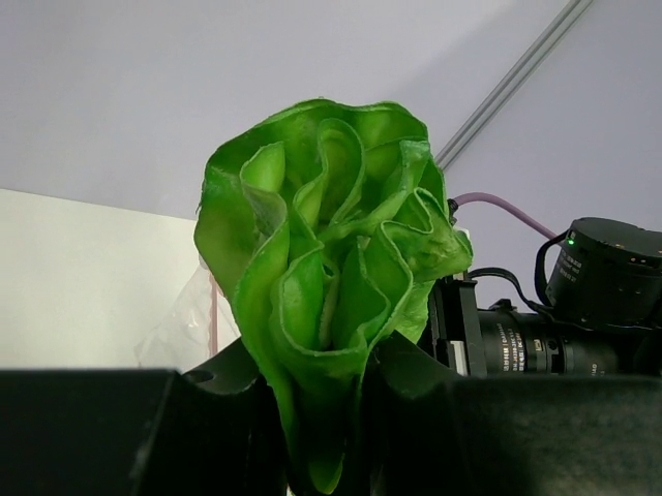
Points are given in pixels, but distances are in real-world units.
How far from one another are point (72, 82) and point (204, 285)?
32.6 cm

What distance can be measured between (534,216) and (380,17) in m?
0.486

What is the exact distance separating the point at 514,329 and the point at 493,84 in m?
0.763

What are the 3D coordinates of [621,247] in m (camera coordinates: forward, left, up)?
(0.221, -0.160, 0.002)

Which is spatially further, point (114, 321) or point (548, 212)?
point (548, 212)

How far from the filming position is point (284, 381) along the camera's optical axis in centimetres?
8.0

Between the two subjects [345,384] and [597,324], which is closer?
[345,384]

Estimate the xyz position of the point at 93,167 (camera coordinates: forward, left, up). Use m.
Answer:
(0.588, 0.352, 0.124)

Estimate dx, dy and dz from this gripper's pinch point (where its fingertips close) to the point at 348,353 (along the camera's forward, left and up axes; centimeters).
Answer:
(-7.1, -0.5, -0.1)

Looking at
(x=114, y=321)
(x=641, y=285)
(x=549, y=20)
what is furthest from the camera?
(x=549, y=20)

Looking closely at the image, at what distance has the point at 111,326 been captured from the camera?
50.0 cm

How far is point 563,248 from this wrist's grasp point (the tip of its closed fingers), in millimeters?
178

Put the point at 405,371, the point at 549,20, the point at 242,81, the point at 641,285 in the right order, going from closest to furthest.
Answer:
the point at 405,371
the point at 641,285
the point at 242,81
the point at 549,20

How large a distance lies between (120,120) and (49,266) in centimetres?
21.7

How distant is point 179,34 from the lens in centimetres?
51.1

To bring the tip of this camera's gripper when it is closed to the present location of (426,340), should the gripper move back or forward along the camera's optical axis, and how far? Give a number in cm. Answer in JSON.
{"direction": "forward", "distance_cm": 10.0}

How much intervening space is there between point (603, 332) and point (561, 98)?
2.362ft

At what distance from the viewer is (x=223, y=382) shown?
7.1 centimetres

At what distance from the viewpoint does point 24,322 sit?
0.440 metres

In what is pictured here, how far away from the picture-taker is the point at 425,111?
2.701ft

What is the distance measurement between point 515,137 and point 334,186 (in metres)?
0.865

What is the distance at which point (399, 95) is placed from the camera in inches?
29.96

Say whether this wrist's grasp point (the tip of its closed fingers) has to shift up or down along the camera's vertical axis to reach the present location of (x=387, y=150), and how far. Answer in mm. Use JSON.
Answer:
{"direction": "up", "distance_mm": 49}

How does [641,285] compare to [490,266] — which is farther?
[490,266]

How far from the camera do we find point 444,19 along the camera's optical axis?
0.674m

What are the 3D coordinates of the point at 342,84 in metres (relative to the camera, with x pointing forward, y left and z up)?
(0.682, -0.018, 0.285)

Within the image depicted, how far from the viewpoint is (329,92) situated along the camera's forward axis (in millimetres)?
682
